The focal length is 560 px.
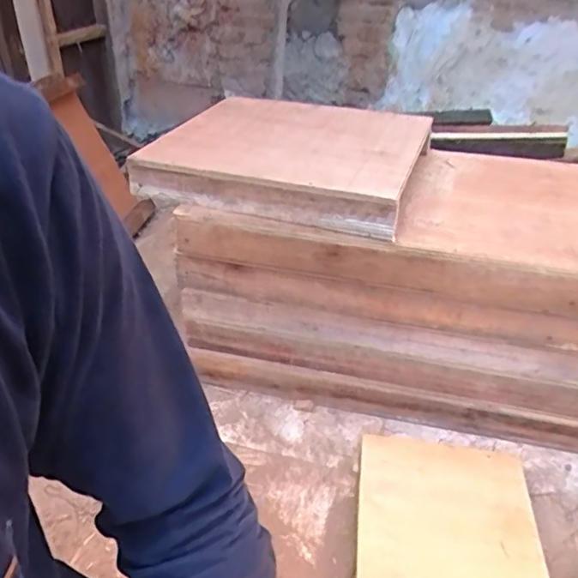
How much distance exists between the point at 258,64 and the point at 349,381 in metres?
1.527

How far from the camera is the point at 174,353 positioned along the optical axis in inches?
12.83

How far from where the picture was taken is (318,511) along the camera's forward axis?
0.869 m

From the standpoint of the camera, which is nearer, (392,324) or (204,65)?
(392,324)

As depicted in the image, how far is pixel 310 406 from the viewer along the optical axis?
105.1 centimetres

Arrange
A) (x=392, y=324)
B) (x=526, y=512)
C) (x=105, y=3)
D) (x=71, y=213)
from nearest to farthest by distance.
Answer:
(x=71, y=213)
(x=526, y=512)
(x=392, y=324)
(x=105, y=3)

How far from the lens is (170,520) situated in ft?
1.080

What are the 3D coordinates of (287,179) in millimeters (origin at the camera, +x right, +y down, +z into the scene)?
(-2, -168, 858)

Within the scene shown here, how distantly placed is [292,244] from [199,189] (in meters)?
0.177

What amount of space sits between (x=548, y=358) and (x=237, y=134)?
659mm

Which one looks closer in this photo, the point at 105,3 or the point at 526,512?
the point at 526,512

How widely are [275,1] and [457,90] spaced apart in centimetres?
72.0

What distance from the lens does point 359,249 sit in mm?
837

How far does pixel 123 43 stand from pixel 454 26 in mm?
1324

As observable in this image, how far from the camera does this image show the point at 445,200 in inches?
37.09

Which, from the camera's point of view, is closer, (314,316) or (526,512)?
(526,512)

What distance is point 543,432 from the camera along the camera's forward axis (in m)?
0.968

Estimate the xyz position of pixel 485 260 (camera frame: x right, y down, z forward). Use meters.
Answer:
(0.286, -0.042, 0.812)

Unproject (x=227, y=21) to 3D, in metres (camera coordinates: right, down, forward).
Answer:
(-0.236, -1.031, 2.148)

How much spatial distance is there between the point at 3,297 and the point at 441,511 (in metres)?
0.766

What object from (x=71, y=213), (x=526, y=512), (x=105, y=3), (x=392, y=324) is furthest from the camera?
(x=105, y=3)

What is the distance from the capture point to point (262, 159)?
931 mm

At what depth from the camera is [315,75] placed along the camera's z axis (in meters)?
2.191
